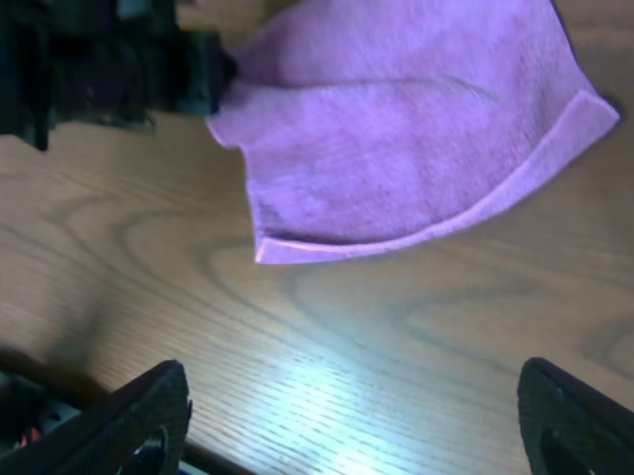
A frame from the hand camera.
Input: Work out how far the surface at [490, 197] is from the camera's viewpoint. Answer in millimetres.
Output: about 296 mm
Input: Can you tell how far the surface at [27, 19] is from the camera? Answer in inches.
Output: about 9.2 in
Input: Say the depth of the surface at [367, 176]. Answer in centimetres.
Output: about 35.4 cm
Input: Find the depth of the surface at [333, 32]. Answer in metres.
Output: about 0.390 m
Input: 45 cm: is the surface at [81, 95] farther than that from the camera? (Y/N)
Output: N
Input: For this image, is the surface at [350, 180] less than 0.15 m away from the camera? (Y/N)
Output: N
